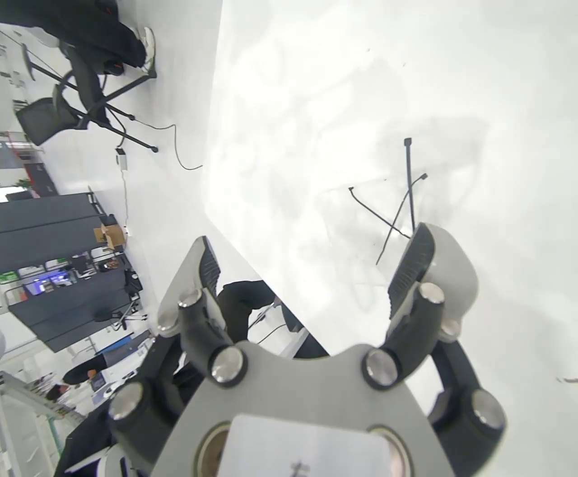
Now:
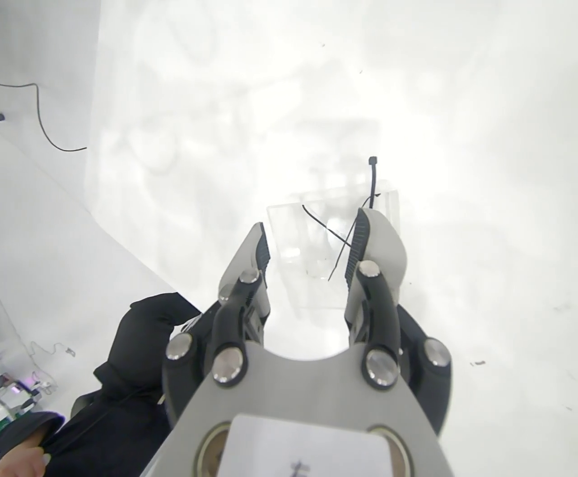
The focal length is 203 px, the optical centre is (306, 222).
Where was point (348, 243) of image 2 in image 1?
[396, 228]
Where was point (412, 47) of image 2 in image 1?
[455, 31]
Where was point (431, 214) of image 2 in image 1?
[489, 194]
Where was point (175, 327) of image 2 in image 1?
[254, 310]
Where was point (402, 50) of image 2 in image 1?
[445, 36]
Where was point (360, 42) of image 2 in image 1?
[403, 39]
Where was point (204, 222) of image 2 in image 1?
[274, 211]
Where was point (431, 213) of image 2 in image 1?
[489, 194]
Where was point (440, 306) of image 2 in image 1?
[507, 301]
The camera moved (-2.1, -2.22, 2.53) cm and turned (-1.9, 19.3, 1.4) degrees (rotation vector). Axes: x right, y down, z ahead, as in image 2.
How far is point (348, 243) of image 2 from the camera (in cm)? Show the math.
In image 1: (396, 228)
Lens distortion: small
With the camera's turn undone = (396, 228) rotated by (1.9, -19.3, -1.4) degrees = (322, 220)
Shift in x = 322 - 348 = -26 px
Pixels from centre = 322 - 306 = 16 px
Depth = (focal length * move right - pixels from centre * move ahead) / shift = (203 * (-2.1) - 16 * 2.53) / (-26) = (-426.3 - 40.48) / (-26) = -466.78 / (-26) = 18.0 cm
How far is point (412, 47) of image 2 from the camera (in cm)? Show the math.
In image 1: (455, 31)
Lens distortion: small
With the camera's turn undone = (455, 31) rotated by (1.9, -19.3, -1.4) degrees = (367, 47)
Shift in x = 367 - 412 = -45 px
Pixels from centre = 367 - 306 = 61 px
Depth = (focal length * move right - pixels from centre * move ahead) / shift = (203 * (-2.1) - 61 * 2.53) / (-45) = (-426.3 - 154.33) / (-45) = -580.63 / (-45) = 12.9 cm
